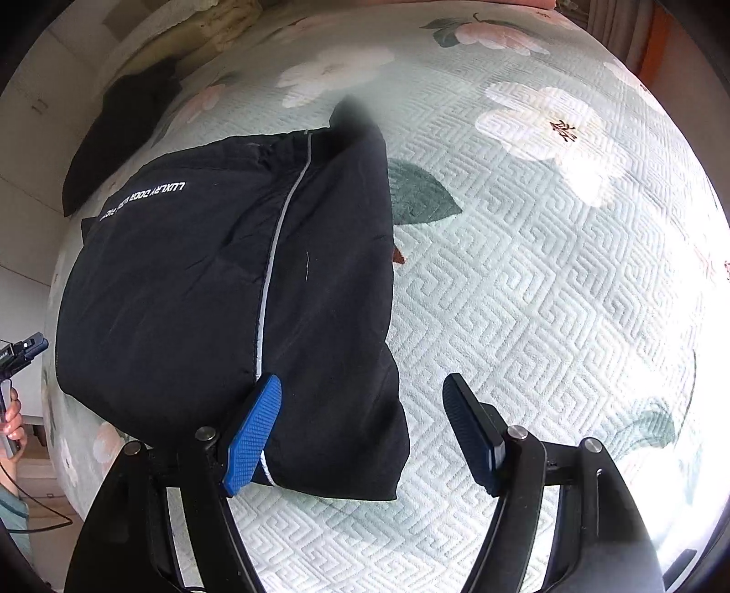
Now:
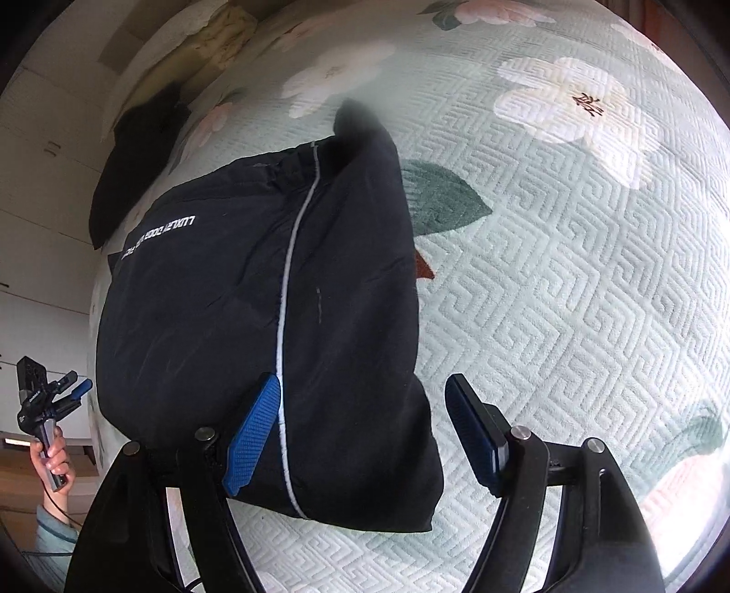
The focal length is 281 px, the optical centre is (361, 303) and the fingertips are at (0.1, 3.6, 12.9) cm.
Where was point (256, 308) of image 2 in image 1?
[242, 267]
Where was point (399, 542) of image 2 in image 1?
[360, 518]
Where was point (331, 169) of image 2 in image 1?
[324, 155]
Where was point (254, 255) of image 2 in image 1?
[242, 222]
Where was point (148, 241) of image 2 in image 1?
[133, 203]
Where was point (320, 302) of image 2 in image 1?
[308, 263]
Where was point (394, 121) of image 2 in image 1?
[383, 122]
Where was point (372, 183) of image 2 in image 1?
[364, 170]
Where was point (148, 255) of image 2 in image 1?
[131, 217]
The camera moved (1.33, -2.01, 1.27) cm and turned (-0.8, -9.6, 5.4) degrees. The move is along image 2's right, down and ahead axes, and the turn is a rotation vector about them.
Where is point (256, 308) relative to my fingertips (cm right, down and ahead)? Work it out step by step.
In image 1: (242, 267)
Lens distortion: too large to triangulate
Estimated depth ≈ 15.2 cm
Right of the camera ≈ -6.0 cm
Down from the camera ≈ 0.3 cm
From the fingertips = (right, down, depth) - fingertips = (-6.0, 0.3, 15.2) - (0.1, 3.6, 12.9) = (-6.1, -3.3, 2.3) cm
Would the fingertips close on that exact spot? no
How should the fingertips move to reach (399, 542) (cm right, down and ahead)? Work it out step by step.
In image 1: (360, 518)
Lens distortion: too large to triangulate
Estimated depth ≈ 14.8 cm
Right of the camera ≈ 2.8 cm
Down from the camera ≈ 17.4 cm
From the fingertips = (right, down, depth) - fingertips = (2.8, 17.4, 14.8) - (0.1, 3.6, 12.9) = (2.7, 13.8, 1.9) cm
Would the fingertips close on that exact spot? no
